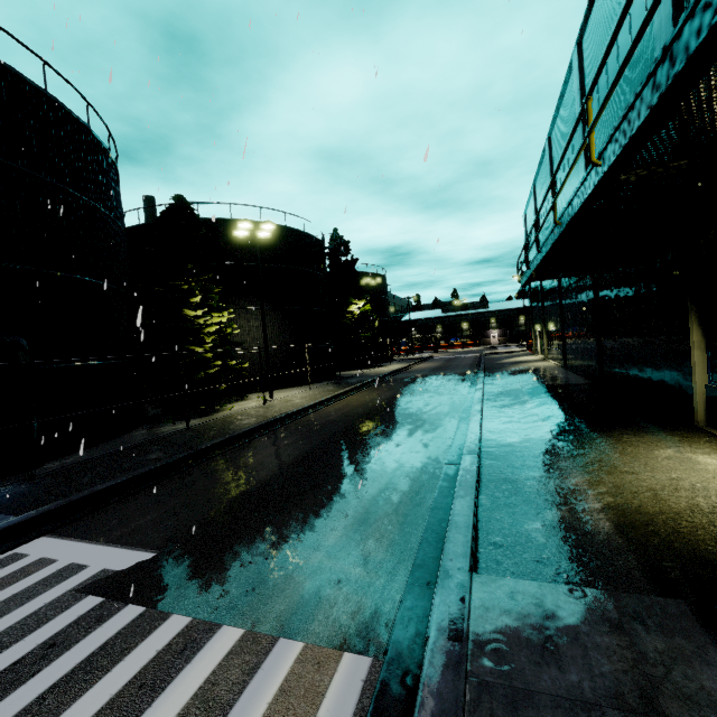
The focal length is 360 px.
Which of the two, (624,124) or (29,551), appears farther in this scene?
(29,551)

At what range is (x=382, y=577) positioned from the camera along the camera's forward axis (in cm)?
440

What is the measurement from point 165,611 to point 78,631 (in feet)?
2.87

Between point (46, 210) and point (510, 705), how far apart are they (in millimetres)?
16415

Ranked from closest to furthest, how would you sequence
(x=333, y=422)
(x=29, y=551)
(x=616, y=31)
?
(x=616, y=31) → (x=29, y=551) → (x=333, y=422)

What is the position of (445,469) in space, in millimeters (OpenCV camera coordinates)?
(1836, 2358, 7582)

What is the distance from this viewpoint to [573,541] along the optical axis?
5105mm

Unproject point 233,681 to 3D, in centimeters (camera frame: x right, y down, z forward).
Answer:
(-111, 286, 317)

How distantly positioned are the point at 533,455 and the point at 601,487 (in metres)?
2.40

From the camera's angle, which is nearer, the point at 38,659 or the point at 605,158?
the point at 38,659

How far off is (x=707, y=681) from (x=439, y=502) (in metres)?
3.73

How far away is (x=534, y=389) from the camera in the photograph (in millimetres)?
16922

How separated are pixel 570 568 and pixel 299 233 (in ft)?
91.7

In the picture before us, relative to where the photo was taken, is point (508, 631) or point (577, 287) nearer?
point (508, 631)

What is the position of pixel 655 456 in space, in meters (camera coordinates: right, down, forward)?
(5.93, 1.95, 7.14)

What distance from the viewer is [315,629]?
3.69 meters

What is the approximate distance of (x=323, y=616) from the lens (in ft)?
12.6

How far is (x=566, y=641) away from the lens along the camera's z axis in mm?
2973

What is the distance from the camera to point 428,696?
102 inches

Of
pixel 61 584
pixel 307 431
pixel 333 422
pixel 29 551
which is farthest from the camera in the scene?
pixel 333 422

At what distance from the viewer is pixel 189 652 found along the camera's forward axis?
11.6 feet

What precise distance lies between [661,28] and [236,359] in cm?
2414

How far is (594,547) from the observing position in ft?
16.0
